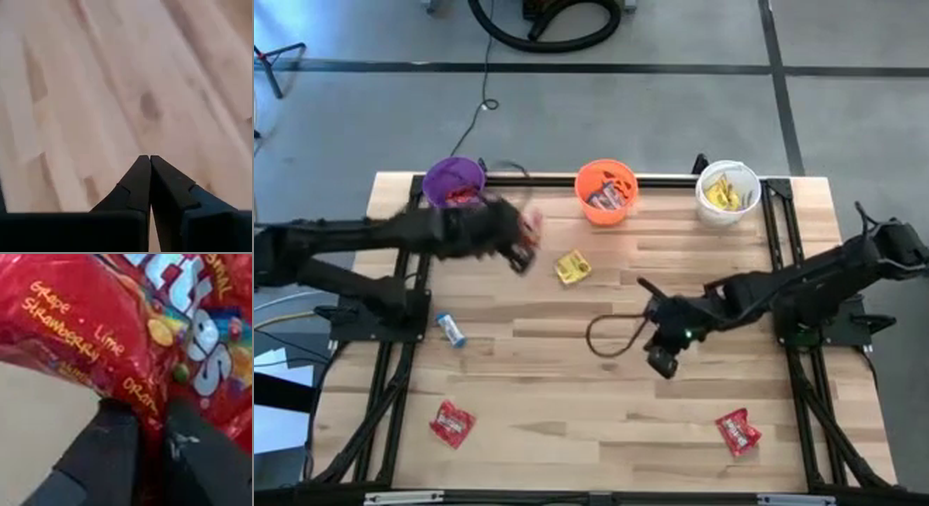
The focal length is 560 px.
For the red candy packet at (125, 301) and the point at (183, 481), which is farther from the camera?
the red candy packet at (125, 301)

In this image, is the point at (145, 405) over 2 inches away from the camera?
yes

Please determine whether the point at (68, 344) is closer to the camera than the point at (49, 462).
yes

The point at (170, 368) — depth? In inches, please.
approx. 4.2 inches

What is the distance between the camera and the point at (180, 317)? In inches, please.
approx. 4.3 inches

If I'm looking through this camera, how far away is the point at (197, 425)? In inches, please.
approx. 3.7 inches

